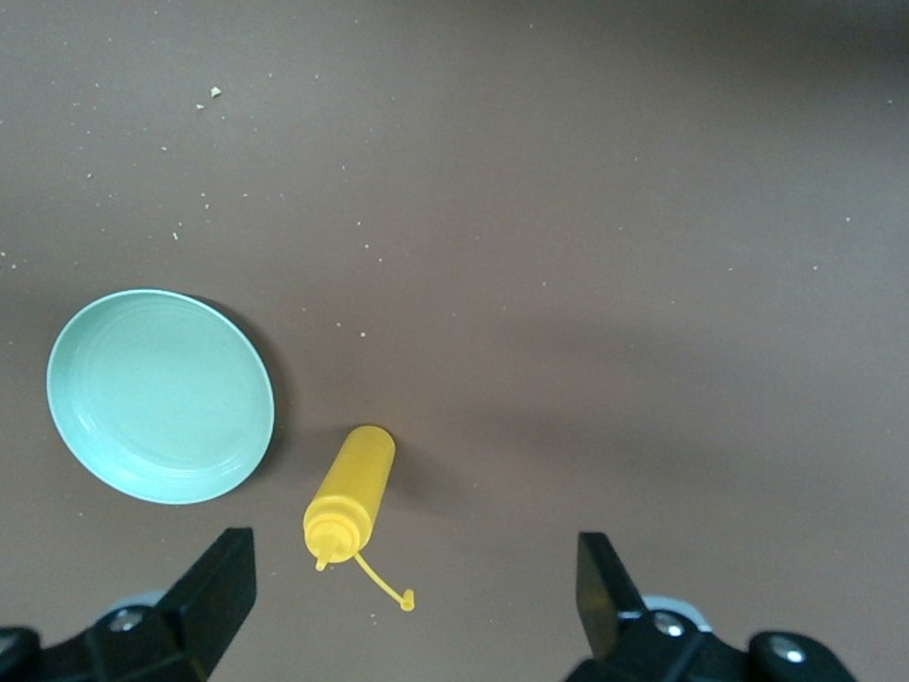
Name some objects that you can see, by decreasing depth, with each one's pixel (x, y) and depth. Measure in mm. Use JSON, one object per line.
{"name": "turquoise plate", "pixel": [159, 395], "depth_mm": 495}
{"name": "yellow squeeze bottle", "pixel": [340, 519], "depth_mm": 354}

